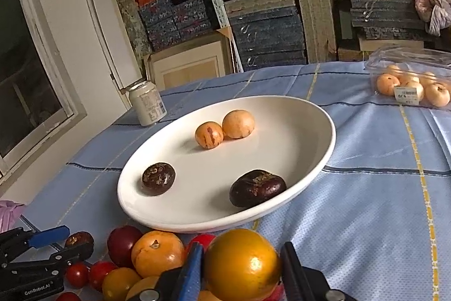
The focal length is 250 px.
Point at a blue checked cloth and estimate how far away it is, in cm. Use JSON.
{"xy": [440, 212], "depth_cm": 16.5}
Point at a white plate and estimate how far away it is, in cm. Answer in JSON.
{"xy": [290, 142], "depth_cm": 28.8}
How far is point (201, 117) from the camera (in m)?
0.372
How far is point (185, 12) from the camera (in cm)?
125.1
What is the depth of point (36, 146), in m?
0.997
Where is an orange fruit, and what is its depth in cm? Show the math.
Location: (241, 262)
Edges: (203, 266), (279, 266)
Apparent size = 279 - 203 = 76 px
True size: about 3.3 cm
Distance from the camera = focal length * true size / apparent size = 250 * 3.3 / 76 = 10.9 cm
